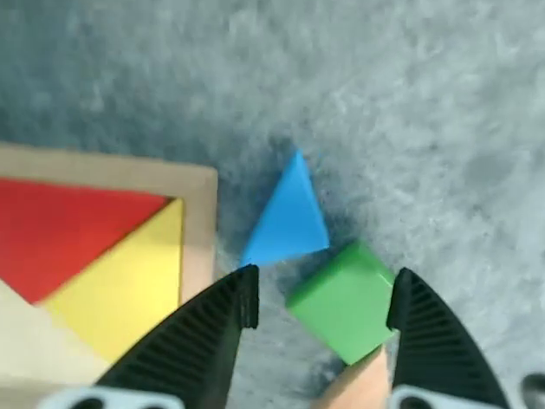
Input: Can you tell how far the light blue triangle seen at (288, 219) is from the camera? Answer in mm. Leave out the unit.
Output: 127
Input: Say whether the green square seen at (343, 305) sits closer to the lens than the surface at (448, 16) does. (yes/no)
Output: no
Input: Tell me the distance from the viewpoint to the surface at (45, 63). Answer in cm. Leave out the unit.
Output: 12.5
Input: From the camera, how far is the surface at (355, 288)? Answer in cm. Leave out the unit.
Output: 13.4
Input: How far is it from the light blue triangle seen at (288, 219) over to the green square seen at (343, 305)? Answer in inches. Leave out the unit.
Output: 1.5
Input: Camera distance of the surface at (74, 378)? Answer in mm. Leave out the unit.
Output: 165
